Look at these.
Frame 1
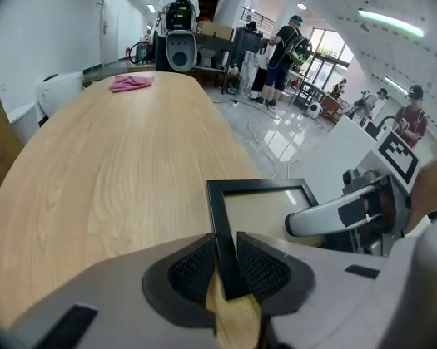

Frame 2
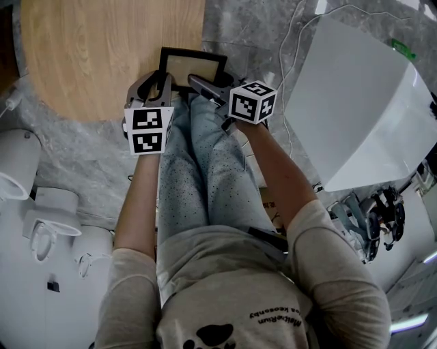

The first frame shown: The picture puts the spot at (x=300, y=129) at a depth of 67 inches.
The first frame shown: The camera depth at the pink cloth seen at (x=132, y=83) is 13 inches.
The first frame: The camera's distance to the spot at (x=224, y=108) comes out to 58 inches.
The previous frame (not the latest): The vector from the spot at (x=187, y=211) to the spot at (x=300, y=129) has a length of 87 inches.
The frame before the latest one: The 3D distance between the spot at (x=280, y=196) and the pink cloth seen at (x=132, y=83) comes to 21 inches.
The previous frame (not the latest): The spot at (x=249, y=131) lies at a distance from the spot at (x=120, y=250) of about 51 inches.
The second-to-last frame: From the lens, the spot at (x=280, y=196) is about 6 inches away.
